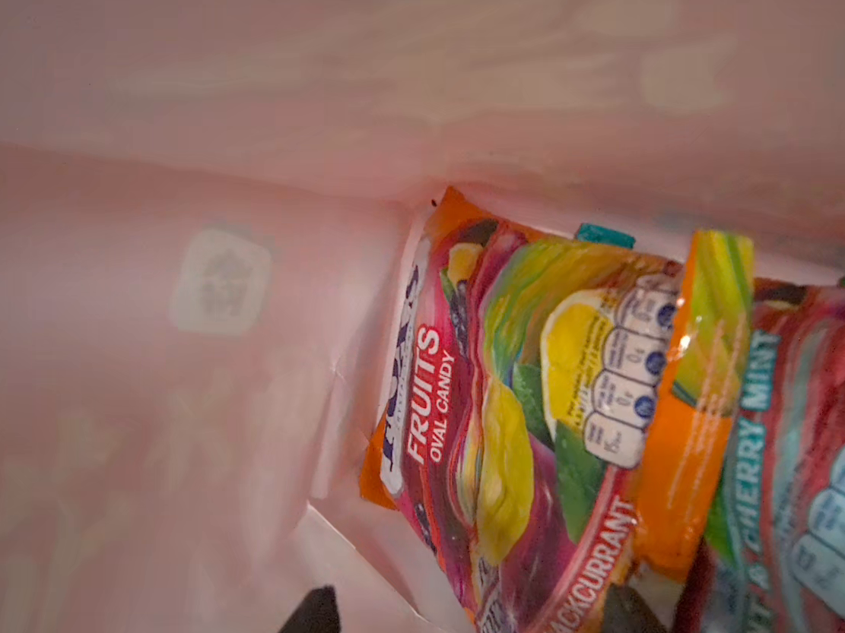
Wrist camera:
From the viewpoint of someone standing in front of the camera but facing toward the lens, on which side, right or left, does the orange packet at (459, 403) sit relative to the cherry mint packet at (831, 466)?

right

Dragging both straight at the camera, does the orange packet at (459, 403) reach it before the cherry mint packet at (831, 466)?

no

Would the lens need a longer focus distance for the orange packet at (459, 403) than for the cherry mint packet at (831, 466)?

yes

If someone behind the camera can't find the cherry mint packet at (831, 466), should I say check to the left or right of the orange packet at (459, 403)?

right

